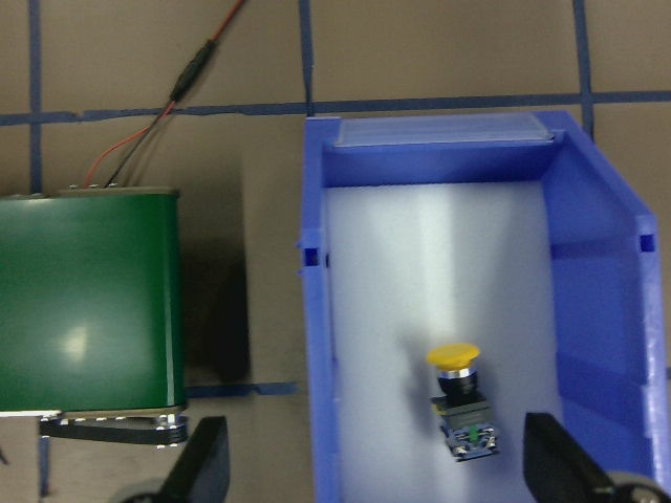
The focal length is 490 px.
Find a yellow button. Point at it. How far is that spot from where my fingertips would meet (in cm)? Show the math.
Where the fingertips would meet: pixel (373, 427), depth ≈ 16.0 cm
Yellow button: pixel (453, 356), depth ≈ 35.5 cm
Ahead = object depth − fingertip depth = 35.5 − 16.0 = 19.5 cm
Right of the fingertips ≈ 7.2 cm
Down from the fingertips ≈ 1.9 cm
Total distance = √(ahead² + right² + down²) = √(19.5² + 7.2² + 1.9²) = 20.9 cm
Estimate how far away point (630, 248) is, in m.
0.289
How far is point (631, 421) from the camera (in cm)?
29.6
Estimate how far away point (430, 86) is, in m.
0.422
